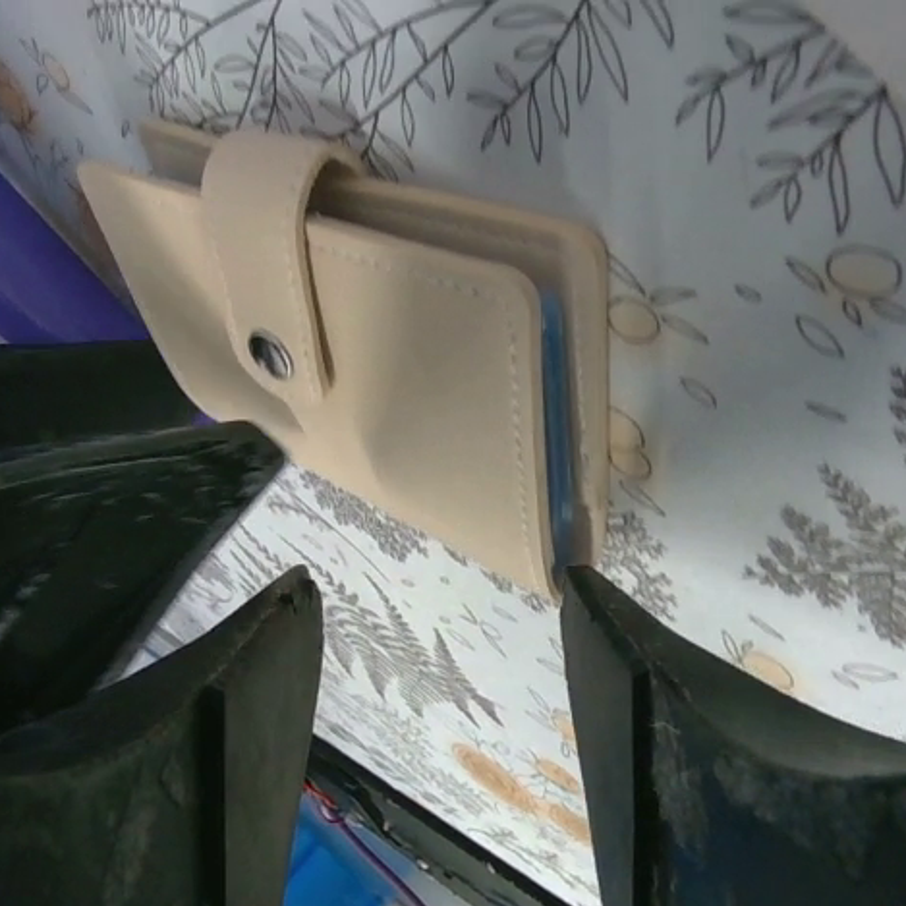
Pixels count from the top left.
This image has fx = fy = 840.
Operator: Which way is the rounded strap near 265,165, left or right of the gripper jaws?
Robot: Left
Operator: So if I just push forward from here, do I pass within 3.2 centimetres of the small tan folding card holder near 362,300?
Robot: No
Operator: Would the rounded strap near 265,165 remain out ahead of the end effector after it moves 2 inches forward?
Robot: No
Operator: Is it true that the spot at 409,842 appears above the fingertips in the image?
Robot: No
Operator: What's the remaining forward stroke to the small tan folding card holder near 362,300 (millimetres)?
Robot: 21 millimetres
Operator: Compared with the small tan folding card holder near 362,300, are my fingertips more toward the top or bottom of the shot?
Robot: Bottom
